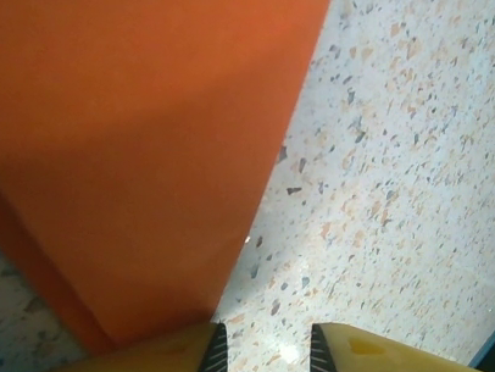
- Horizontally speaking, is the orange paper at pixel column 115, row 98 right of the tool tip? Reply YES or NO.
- NO
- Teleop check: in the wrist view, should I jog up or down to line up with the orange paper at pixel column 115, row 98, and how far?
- Up: 54 millimetres
